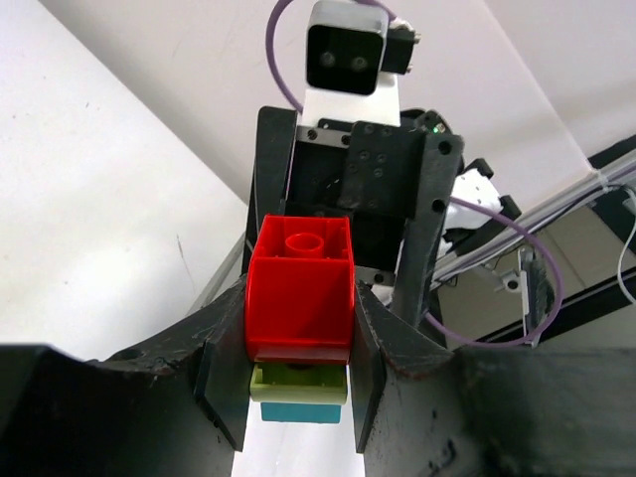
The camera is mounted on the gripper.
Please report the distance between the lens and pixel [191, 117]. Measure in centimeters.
78.8 cm.

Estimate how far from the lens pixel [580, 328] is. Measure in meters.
3.054 m.

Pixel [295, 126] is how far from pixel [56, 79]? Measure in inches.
23.6 in.

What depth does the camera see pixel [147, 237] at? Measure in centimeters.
57.2 cm.

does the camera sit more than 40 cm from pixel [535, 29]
Yes.

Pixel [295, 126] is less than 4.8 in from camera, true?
No.

